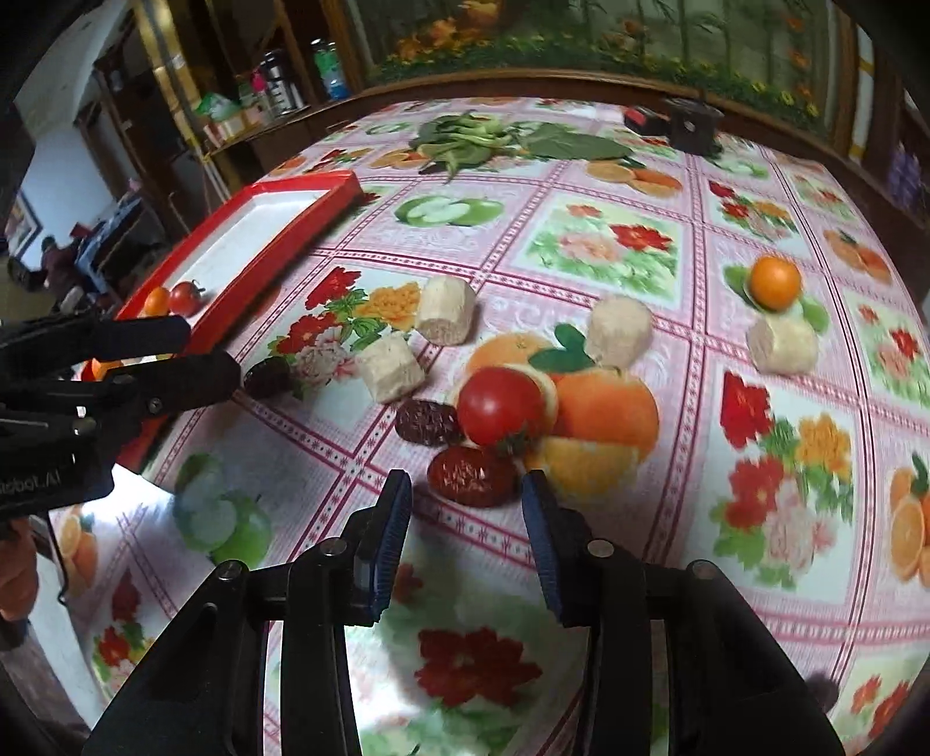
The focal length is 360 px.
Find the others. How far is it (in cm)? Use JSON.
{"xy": [390, 368], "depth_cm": 14.2}
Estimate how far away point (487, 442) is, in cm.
12.1
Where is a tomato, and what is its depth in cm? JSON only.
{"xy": [502, 406], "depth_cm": 11.8}
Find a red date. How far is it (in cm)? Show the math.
Pixel: (471, 477)
Edge pixels: (468, 506), (478, 448)
Size in the image = √((478 - 468)² + (506 - 448)²) = 59 px
Physical size ≈ 2.1 cm
Depth = focal length · physical size / size in the image = 360 · 2.1 / 59 = 12.8 cm
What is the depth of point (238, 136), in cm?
124.3
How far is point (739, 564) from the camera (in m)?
0.092
